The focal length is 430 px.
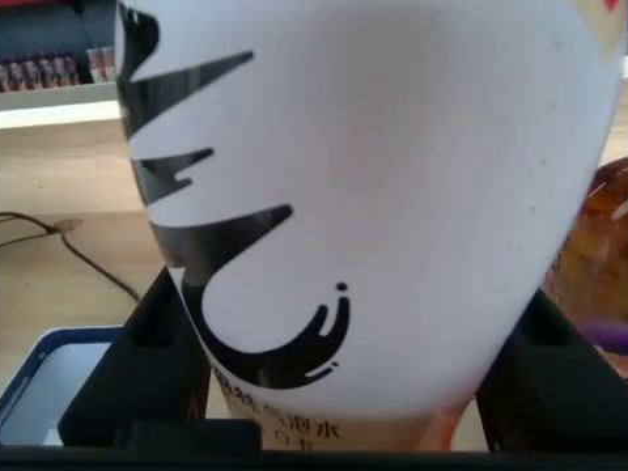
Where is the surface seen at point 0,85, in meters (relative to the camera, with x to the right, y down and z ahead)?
(-1.437, -0.688, 1.895)

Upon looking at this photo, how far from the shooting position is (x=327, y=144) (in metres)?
0.054

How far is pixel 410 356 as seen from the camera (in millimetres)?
70

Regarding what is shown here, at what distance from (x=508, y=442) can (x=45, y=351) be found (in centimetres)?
27.3

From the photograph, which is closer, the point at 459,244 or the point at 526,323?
the point at 459,244

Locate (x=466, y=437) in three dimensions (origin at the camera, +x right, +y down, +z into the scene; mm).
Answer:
(94, 125, 263)

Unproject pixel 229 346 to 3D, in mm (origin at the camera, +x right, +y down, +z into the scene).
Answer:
(-15, 19, 74)

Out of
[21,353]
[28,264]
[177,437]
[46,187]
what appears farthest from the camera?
[46,187]

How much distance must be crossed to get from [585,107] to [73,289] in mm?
483

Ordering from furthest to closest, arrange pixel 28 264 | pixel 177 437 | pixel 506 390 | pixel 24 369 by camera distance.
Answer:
pixel 28 264, pixel 24 369, pixel 506 390, pixel 177 437

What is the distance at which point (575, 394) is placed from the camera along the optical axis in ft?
0.233

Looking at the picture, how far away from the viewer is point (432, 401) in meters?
0.078

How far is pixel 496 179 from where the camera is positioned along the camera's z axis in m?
0.058

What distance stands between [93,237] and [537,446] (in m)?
0.569

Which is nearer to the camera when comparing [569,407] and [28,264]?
[569,407]

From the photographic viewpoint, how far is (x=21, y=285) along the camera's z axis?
0.457 m

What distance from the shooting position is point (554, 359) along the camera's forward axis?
7.8 cm

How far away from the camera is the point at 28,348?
1.196 ft

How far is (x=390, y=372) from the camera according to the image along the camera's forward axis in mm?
71

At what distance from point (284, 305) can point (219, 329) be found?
0.049 feet

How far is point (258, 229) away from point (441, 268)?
0.089 ft

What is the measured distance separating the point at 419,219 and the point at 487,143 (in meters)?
0.013

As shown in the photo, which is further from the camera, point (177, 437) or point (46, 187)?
point (46, 187)
